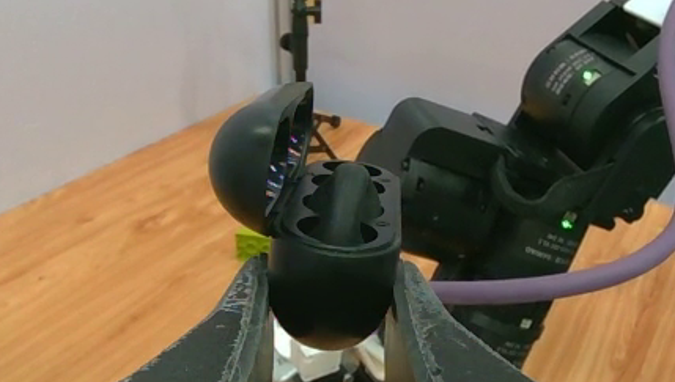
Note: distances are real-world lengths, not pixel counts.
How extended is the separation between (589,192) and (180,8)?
2.334 feet

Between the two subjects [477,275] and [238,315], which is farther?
[477,275]

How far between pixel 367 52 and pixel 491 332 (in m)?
0.711

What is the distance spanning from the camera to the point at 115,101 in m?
0.844

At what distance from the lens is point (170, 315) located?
23.68 inches

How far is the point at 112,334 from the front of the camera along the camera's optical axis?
0.581 meters

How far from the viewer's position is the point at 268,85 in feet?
3.574

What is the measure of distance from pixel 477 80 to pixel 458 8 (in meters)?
0.098

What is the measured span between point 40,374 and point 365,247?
505mm

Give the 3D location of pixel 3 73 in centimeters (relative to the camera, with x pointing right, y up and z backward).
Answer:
(-35.0, 12.4, -71.3)

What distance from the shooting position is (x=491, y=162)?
12.16 inches

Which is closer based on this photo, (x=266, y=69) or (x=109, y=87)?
(x=109, y=87)

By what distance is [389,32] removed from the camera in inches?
37.68

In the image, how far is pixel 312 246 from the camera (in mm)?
115

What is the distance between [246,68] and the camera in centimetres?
103.3

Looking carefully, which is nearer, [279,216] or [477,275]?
[279,216]

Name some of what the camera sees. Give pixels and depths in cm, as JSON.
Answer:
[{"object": "black pebble-shaped charging case", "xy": [335, 228], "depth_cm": 12.0}]

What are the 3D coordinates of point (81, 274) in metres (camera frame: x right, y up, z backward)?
(-0.247, -0.080, -0.655)
